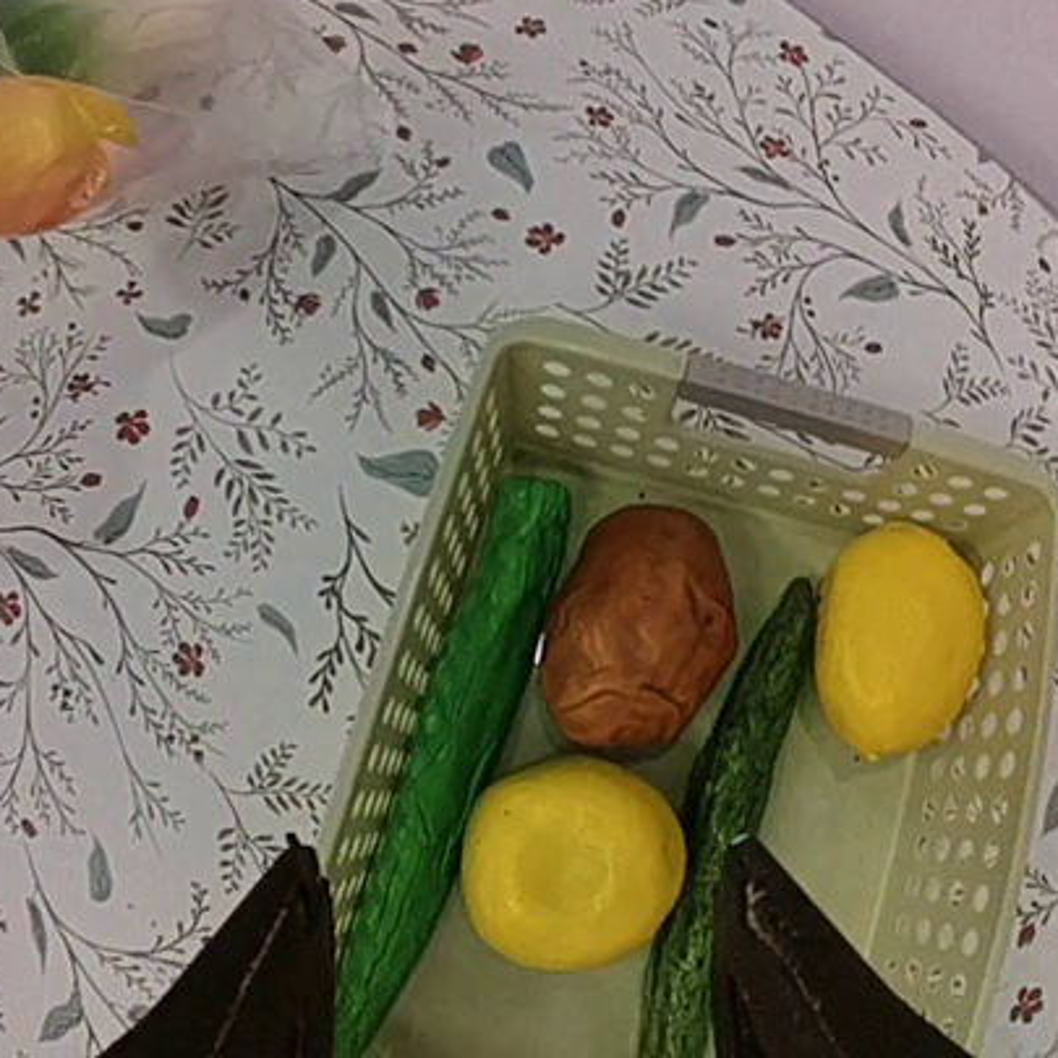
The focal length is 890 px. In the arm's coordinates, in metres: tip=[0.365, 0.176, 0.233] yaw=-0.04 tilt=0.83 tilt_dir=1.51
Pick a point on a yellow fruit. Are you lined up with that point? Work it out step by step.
Yellow fruit: at (570, 842)
Going straight down, the gripper lands at: (508, 816)
Error right in the image ≈ 0.018 m
Error up in the image ≈ -0.009 m
Image right, in the arm's axes = (cos(yaw), sin(yaw)) = (cos(-0.04), sin(-0.04)) = (0.999, -0.040)
Image up, in the arm's axes = (-sin(yaw), cos(yaw)) = (0.040, 0.999)
Move = error right · image right + error up · image up = 0.018 · (0.999, -0.040) + (-0.009) · (0.040, 0.999) = (0.018, -0.010) m
Goal = tip + move = (0.365, 0.176) + (0.018, -0.010) = (0.383, 0.166) m
Length of the move = √(0.018² + (-0.010)²) = 0.021 m
Lined up (within 0.02 m)? 0.021 ≥ 0.02, so no
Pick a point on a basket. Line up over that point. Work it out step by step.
Basket: at (907, 847)
Going straight down, the gripper lands at: (508, 816)
Error right in the image ≈ 0.148 m
Error up in the image ≈ -0.027 m
Image right, in the arm's axes = (cos(yaw), sin(yaw)) = (cos(-0.04), sin(-0.04)) = (0.999, -0.040)
Image up, in the arm's axes = (-sin(yaw), cos(yaw)) = (0.040, 0.999)
Move = error right · image right + error up · image up = 0.148 · (0.999, -0.040) + (-0.027) · (0.040, 0.999) = (0.147, -0.033) m
Goal = tip + move = (0.365, 0.176) + (0.147, -0.033) = (0.512, 0.143) m
Length of the move = √(0.147² + (-0.033)²) = 0.151 m
Lined up already (within 0.02 m)? 0.151 ≥ 0.02, so no
